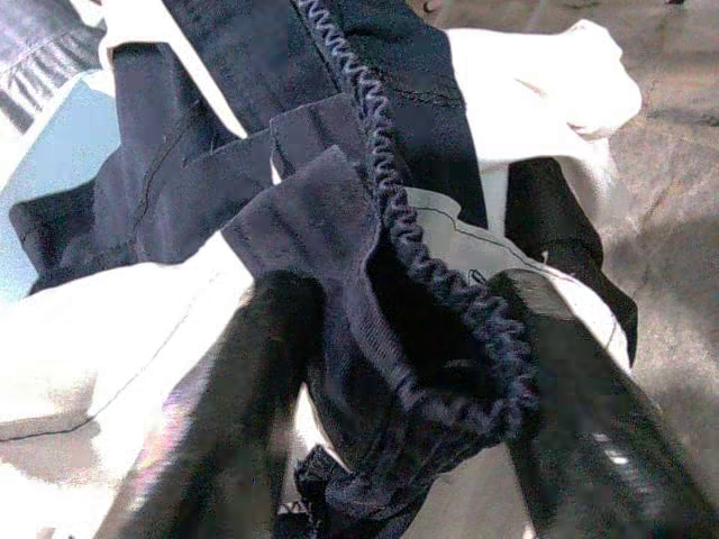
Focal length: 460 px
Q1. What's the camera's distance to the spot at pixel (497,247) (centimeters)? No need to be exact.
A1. 14

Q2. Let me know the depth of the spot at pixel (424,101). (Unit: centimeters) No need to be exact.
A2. 15

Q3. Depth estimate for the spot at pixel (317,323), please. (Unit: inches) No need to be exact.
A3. 4

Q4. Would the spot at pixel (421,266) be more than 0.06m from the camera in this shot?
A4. Yep

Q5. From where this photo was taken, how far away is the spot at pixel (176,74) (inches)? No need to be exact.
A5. 6

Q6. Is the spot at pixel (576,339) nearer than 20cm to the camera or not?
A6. Yep

